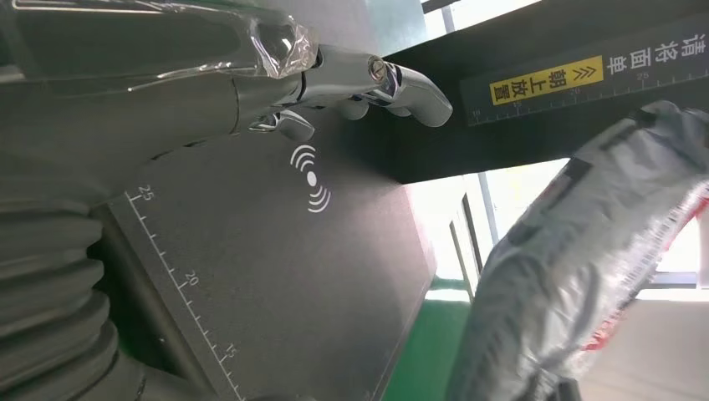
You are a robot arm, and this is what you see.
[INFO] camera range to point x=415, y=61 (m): 0.370
